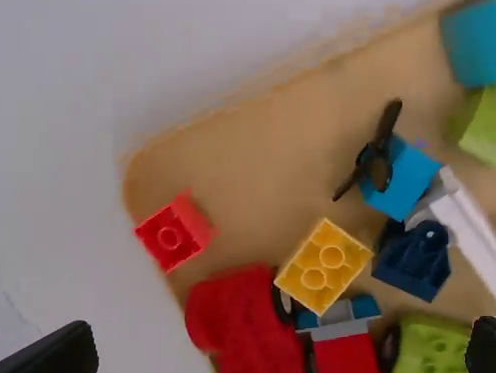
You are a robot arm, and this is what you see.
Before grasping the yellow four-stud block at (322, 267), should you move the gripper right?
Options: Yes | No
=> Yes
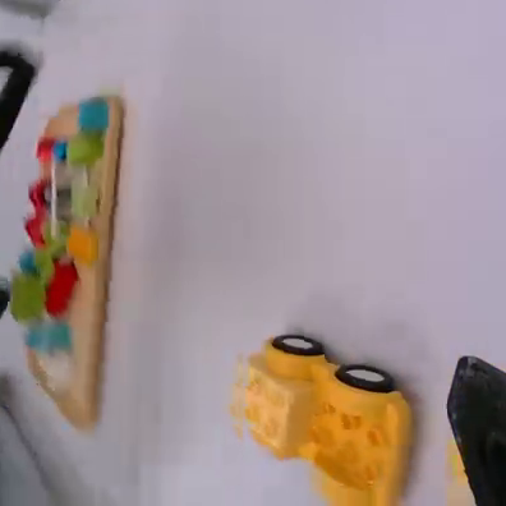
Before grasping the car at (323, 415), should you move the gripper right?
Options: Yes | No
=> Yes
